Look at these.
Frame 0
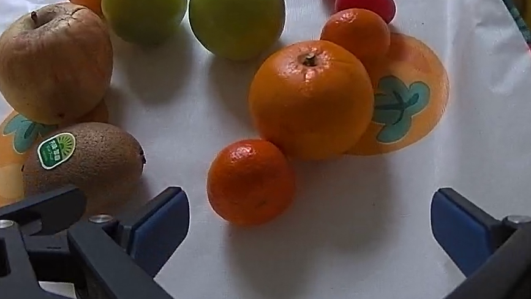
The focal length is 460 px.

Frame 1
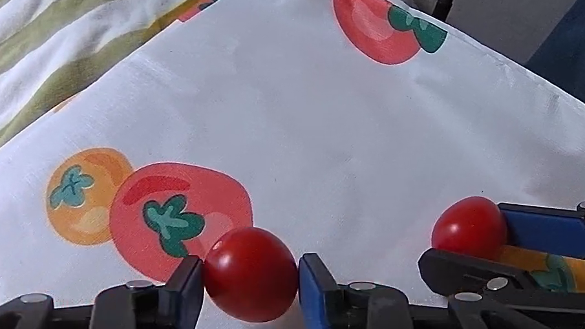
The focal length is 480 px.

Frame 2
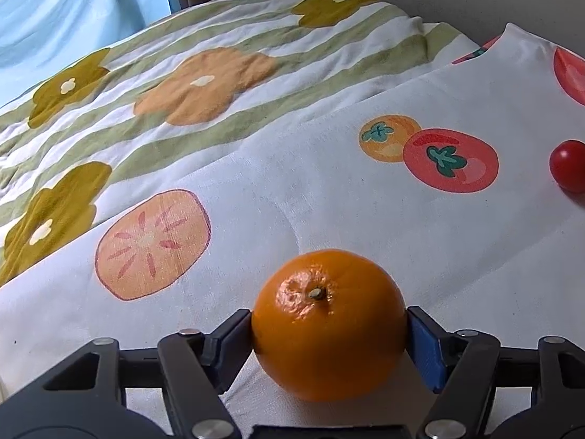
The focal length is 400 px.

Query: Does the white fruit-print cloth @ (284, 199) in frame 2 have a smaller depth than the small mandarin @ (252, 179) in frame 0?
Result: No.
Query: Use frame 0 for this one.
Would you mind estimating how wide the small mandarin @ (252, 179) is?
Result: About 4 centimeters.
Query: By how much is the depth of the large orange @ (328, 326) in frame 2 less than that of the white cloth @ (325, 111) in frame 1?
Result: 11 centimeters.
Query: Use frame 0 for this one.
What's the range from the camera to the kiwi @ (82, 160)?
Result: About 19 centimeters.
